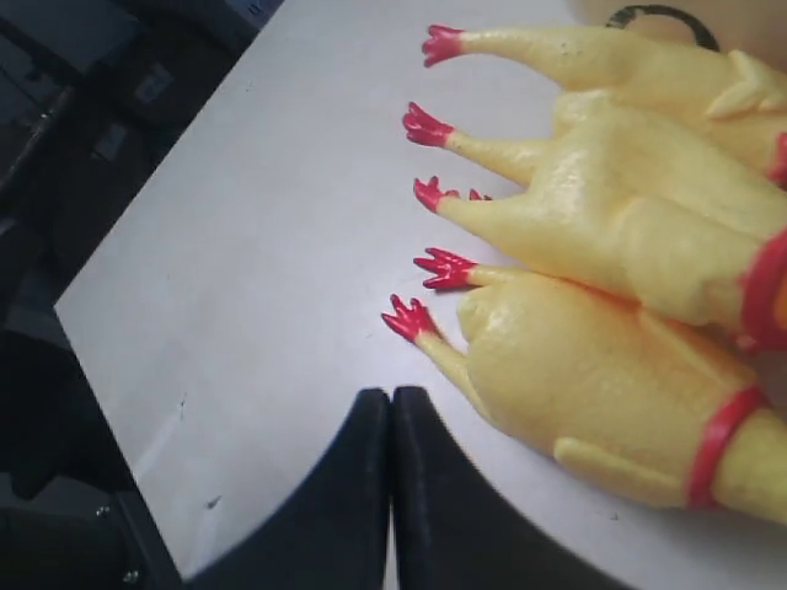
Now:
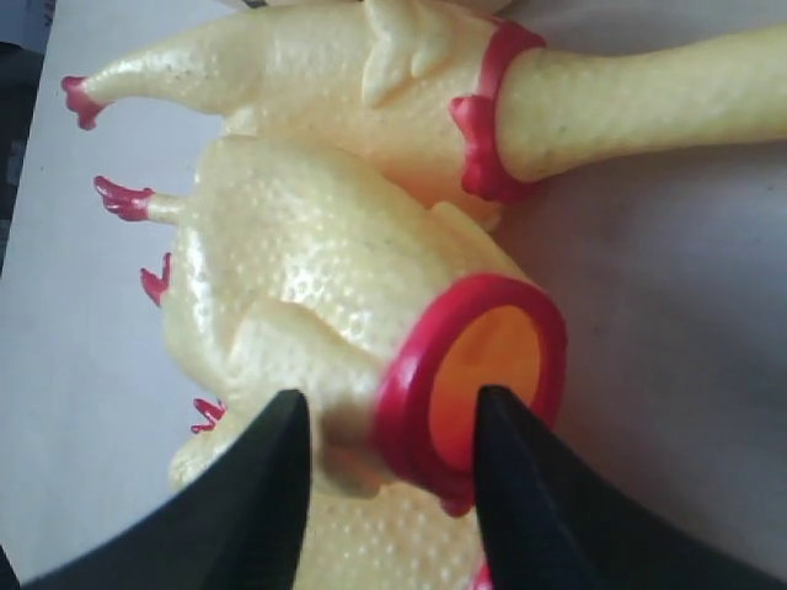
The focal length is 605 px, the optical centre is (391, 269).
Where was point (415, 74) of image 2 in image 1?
[761, 109]
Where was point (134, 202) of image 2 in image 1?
[436, 129]
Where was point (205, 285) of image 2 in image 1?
[595, 178]
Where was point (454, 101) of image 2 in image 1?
[782, 135]
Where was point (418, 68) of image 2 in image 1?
[767, 106]
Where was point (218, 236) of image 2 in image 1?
[610, 151]
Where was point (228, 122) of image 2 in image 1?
[579, 94]
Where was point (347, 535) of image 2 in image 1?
[620, 369]
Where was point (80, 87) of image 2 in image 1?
[457, 36]
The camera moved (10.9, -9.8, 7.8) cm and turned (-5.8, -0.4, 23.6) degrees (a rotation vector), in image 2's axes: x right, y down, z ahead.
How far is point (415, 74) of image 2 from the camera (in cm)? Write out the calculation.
Match in image 1: (761, 109)
Lens distortion: small
Corrected for the turn = (761, 109) rotated by (5.8, 0.4, -23.6) degrees = (671, -102)
Disparity in x = 671 - 415 = 256 px
Pixels from centre = 671 - 391 = 280 px
Depth = (focal length * move right - pixels from centre * move ahead) / disparity = (605 * 10.9 - 280 * 7.8) / 256 = (6594.5 - 2184) / 256 = 4410.5 / 256 = 17.2 cm
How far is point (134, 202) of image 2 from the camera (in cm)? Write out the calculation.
Match in image 1: (436, 129)
Lens distortion: small
Corrected for the turn = (436, 129) rotated by (5.8, 0.4, -23.6) degrees = (367, 57)
Disparity in x = 367 - 134 = 233 px
Pixels from centre = 367 - 391 = -24 px
Depth = (focal length * move right - pixels from centre * move ahead) / disparity = (605 * 10.9 - (-24) * 7.8) / 233 = (6594.5 - (-187.2)) / 233 = 6781.7 / 233 = 29.1 cm
